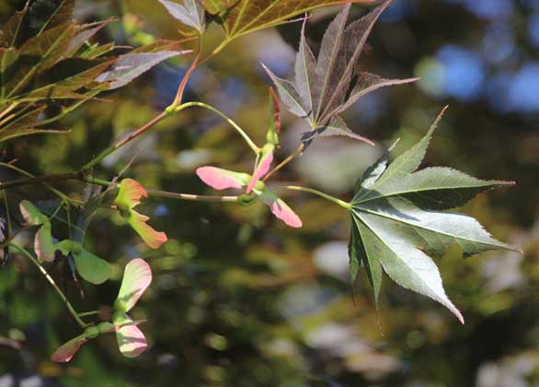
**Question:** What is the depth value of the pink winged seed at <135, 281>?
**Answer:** 37.5 centimeters

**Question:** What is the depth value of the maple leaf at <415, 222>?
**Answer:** 38.2 centimeters

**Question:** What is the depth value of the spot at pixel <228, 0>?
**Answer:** 38.1 centimeters

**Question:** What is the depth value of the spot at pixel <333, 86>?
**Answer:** 38.6 centimeters

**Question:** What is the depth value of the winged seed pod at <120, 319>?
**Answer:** 36.6 centimeters

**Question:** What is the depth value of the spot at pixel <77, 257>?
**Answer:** 37.2 centimeters

